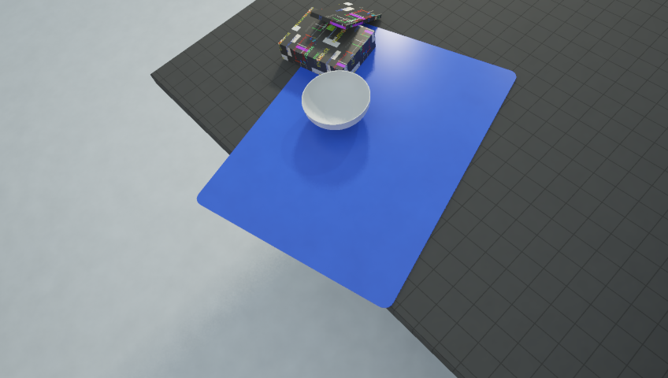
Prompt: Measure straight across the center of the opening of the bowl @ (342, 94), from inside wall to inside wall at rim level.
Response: 3.9 in.

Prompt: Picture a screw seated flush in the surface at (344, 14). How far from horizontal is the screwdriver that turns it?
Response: 61 degrees.

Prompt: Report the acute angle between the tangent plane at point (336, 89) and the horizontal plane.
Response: 41 degrees.

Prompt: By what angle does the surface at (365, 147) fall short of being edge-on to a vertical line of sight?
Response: 90 degrees.

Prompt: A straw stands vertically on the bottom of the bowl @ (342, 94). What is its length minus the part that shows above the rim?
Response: 1.4 in.

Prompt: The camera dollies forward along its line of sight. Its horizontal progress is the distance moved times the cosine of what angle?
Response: 61 degrees.

